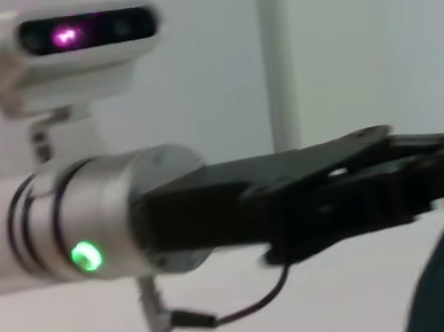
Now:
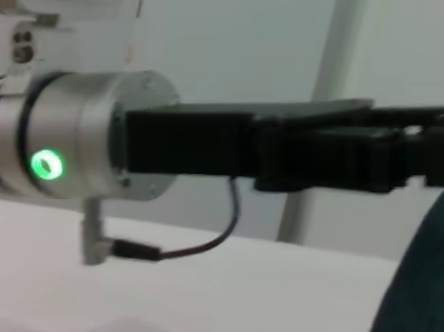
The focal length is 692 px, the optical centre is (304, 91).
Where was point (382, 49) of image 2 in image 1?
[320, 34]
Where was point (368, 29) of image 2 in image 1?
[301, 21]
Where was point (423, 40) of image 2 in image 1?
[353, 12]
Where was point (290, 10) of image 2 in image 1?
[224, 30]
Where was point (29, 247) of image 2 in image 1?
[68, 323]
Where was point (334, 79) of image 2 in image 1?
[287, 78]
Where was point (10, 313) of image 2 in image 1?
out of view
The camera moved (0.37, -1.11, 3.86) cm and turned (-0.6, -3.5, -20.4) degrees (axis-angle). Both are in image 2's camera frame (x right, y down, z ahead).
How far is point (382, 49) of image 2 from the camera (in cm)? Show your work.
In image 1: (320, 34)
Lens distortion: small
With the camera's turn undone = (320, 34) rotated by (0.6, 3.5, 20.4) degrees = (382, 43)
Disparity in y = 43 − 49 = -6 px, too small to triangulate
Estimated depth ≈ 101.0 cm
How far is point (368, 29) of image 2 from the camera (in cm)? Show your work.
In image 1: (301, 21)
Lens distortion: small
With the camera's turn undone = (301, 21) rotated by (0.6, 3.5, 20.4) degrees = (368, 24)
Disparity in y = 24 − 29 = -5 px, too small to triangulate
Estimated depth ≈ 106.2 cm
